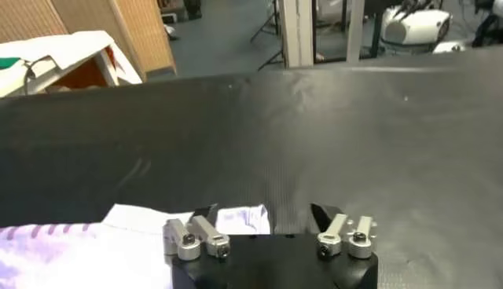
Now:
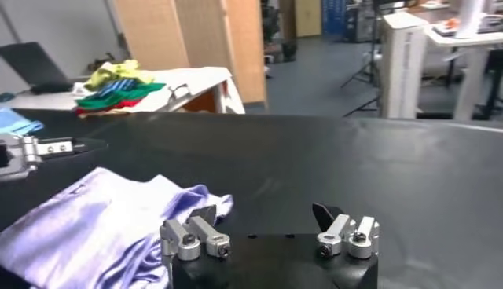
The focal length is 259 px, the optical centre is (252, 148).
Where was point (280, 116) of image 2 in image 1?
[160, 82]
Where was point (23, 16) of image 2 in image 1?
out of view
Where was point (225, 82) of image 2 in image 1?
[108, 48]
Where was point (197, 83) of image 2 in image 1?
[67, 54]
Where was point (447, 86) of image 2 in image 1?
[343, 32]
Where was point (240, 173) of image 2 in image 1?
[106, 161]
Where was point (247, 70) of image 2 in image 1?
[143, 32]
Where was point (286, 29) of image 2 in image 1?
out of view
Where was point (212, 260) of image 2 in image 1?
on the gripper
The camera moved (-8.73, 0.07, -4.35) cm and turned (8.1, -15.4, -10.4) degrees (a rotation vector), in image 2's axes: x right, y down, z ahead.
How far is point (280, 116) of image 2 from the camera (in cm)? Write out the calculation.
Same point in image 1: (160, 82)
Lens distortion: small
Corrected for the turn = (160, 82) rotated by (-8.1, 15.4, 10.4) degrees = (243, 114)
Parallax in x = 243 - 280 = -37 px
Pixels from centre = 243 - 252 = -9 px
Depth = (focal length × move right - pixels from centre × move ahead) / parallax = (259 × (-8.73) - (-9) × (-4.35)) / (-37) = (-2261.07 - 39.15) / (-37) = -2300.22 / (-37) = 62.2 cm
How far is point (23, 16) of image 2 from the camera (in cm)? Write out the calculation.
Same point in image 1: out of view, so can't triangulate
Depth by eye ≈ 283.6 cm
